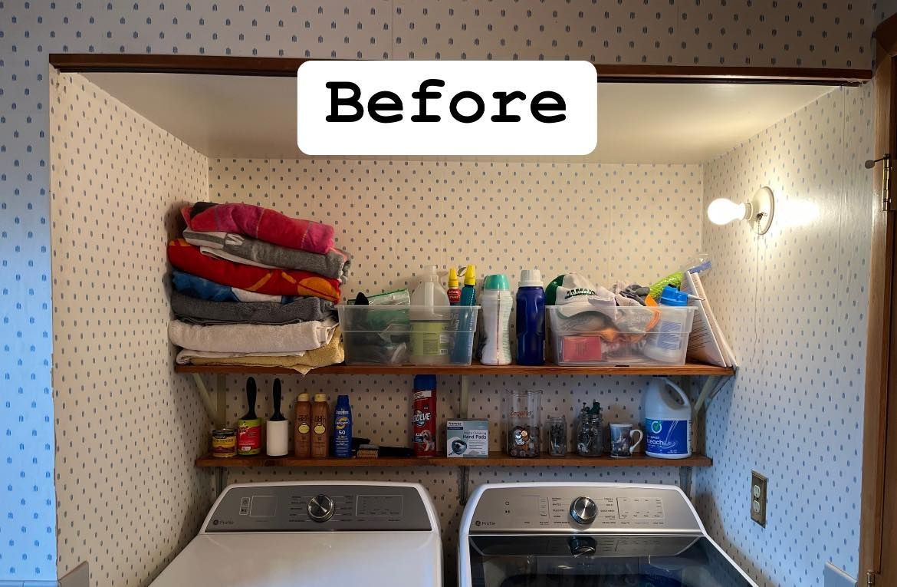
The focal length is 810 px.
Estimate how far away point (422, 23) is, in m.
1.86
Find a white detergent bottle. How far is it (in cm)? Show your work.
Position in the image: (430, 321)
Endpoints: (430, 265), (430, 364)
Size in the image = 364 - 265 = 99 px
Real size ≈ 29.1 cm
Depth = focal length · real size / size in the image = 810 · 29.1 / 99 = 238.1 cm
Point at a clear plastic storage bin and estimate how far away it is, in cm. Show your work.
Position in the image: (619, 336)
Endpoints: (549, 336), (689, 334)
Size in the image = √((689 - 549)² + (336 - 334)²) = 140 px
Real size ≈ 41.5 cm
Depth = focal length · real size / size in the image = 810 · 41.5 / 140 = 240.1 cm
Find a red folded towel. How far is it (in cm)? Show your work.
Position in the image: (251, 275)
Endpoints: (168, 253), (338, 295)
Size in the image = √((338 - 168)² + (295 - 253)²) = 175 px
Real size ≈ 51.1 cm
Depth = focal length · real size / size in the image = 810 · 51.1 / 175 = 236.5 cm
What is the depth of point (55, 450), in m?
1.85
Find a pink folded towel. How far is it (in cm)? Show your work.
Position in the image: (259, 225)
Endpoints: (180, 211), (333, 239)
Size in the image = √((333 - 180)² + (239 - 211)²) = 156 px
Real size ≈ 45.2 cm
Depth = focal length · real size / size in the image = 810 · 45.2 / 156 = 234.7 cm
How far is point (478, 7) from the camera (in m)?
1.87
